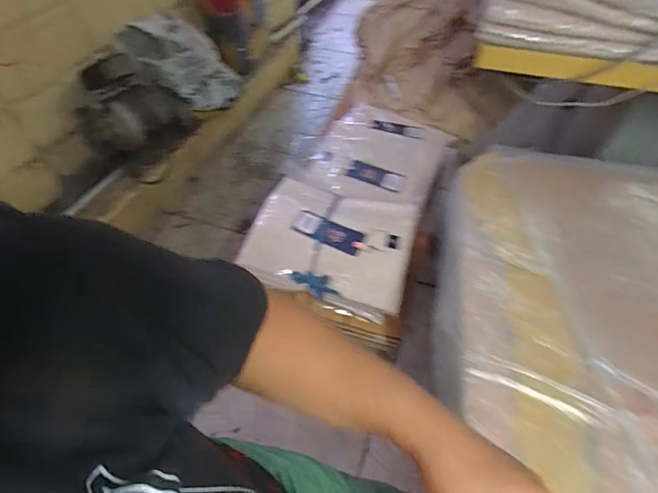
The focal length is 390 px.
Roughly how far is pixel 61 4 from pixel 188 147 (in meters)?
0.506

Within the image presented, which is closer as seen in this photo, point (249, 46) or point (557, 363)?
point (557, 363)

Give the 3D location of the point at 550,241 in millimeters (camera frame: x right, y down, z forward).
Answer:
(285, -7, 503)

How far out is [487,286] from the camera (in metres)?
0.455

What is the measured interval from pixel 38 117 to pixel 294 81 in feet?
3.479

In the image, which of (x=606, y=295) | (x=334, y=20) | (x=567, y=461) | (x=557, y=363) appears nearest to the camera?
(x=567, y=461)

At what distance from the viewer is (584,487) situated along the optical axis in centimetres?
32.3

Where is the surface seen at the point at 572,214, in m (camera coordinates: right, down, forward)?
(0.332, -0.044, 0.532)

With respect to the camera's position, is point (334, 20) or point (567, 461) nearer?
point (567, 461)

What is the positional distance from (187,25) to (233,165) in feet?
1.823

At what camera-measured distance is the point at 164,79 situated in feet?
3.942

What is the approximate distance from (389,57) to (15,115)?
1016 mm

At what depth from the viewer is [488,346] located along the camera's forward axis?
1.332ft

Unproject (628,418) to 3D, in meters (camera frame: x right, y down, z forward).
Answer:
(0.274, 0.157, 0.356)

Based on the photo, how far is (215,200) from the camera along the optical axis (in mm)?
1464

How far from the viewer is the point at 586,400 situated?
36.9 cm

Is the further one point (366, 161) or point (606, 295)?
point (366, 161)

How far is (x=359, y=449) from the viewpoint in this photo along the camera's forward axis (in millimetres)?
914

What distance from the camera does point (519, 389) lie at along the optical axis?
0.377 meters

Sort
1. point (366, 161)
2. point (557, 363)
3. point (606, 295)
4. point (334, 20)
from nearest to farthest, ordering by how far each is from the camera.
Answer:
point (557, 363), point (606, 295), point (366, 161), point (334, 20)

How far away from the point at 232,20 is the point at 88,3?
0.474m

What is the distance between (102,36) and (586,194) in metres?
1.294

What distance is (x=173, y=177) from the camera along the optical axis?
1.423 meters
